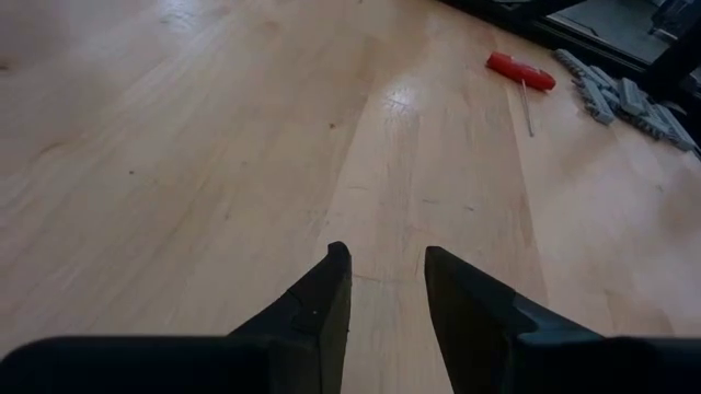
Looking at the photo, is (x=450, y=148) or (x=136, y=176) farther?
(x=450, y=148)

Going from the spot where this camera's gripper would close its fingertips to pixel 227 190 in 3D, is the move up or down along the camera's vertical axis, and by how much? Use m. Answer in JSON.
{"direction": "up", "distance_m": 0.024}

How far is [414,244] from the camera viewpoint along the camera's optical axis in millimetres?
190

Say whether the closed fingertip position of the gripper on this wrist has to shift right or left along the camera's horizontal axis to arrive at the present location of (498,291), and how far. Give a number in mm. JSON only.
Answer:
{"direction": "right", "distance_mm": 21}

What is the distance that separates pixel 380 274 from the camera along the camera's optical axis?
171 millimetres

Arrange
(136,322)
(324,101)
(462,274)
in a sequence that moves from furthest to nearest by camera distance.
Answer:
1. (324,101)
2. (136,322)
3. (462,274)

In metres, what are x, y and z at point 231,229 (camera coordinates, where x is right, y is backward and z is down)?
(-0.056, -0.163, 0.013)

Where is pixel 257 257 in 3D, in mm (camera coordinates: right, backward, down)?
(-42, -158, 26)

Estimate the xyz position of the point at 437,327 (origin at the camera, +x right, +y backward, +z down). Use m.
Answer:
(0.022, -0.093, 0.034)

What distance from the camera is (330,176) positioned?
8.00 inches

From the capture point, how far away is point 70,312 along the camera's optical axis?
123mm

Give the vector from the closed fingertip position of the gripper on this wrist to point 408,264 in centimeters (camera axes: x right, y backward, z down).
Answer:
(1.8, -7.1, 1.4)

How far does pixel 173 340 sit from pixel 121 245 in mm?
131

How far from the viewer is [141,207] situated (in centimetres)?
15.6

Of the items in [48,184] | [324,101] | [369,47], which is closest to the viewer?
[48,184]

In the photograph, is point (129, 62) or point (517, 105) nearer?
point (129, 62)

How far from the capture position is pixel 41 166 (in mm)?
153

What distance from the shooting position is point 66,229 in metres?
0.140

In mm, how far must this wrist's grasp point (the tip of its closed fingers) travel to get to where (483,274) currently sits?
33

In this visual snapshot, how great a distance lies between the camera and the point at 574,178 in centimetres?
28.5

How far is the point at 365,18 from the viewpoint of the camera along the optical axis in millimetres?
365

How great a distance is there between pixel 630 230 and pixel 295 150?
252mm

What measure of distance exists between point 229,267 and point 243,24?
0.717 ft

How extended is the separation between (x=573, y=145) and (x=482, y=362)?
32.1 centimetres

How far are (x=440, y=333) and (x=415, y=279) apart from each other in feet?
0.283

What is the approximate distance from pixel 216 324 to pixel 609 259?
24.3 cm

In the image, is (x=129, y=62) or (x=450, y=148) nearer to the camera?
(x=129, y=62)
